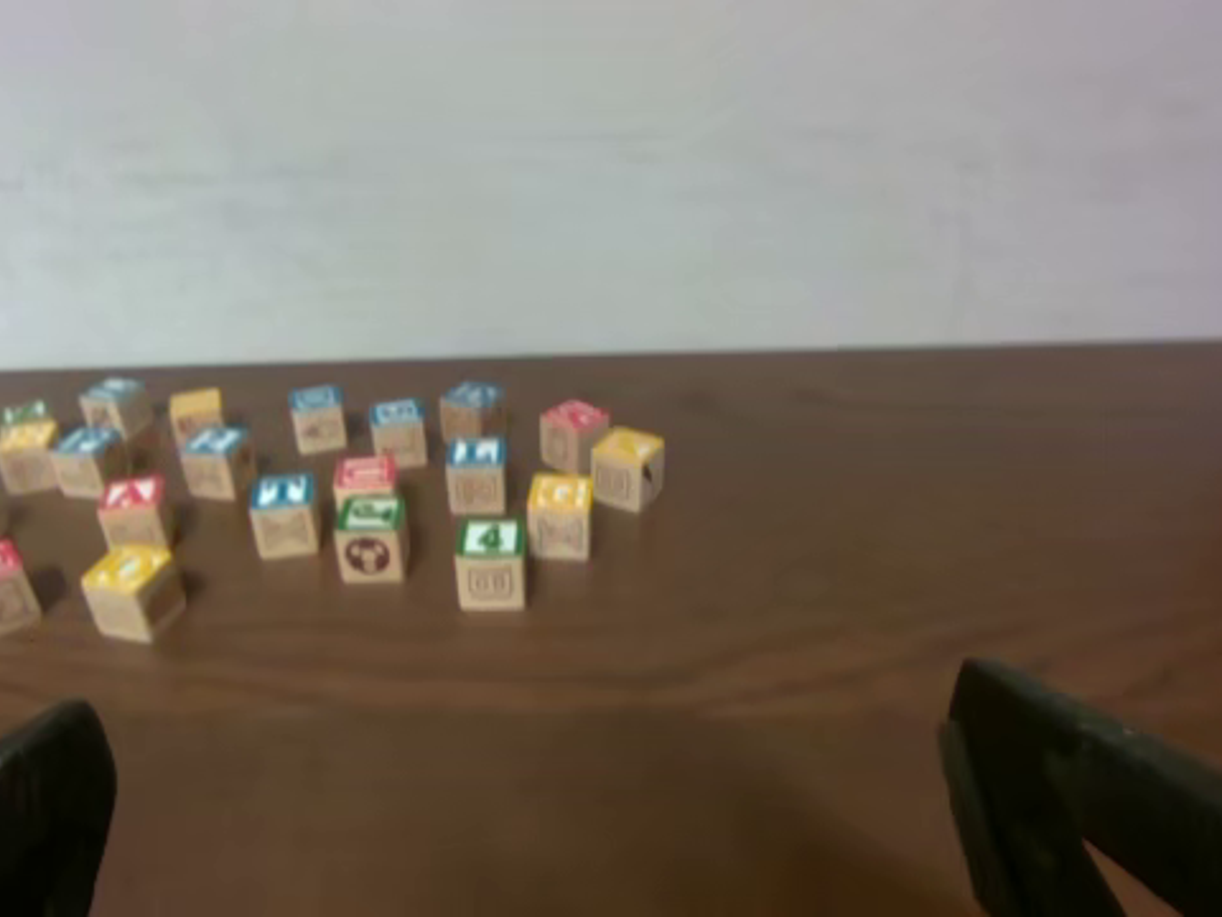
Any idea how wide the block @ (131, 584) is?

0.039m.

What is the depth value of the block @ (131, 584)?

0.359m.

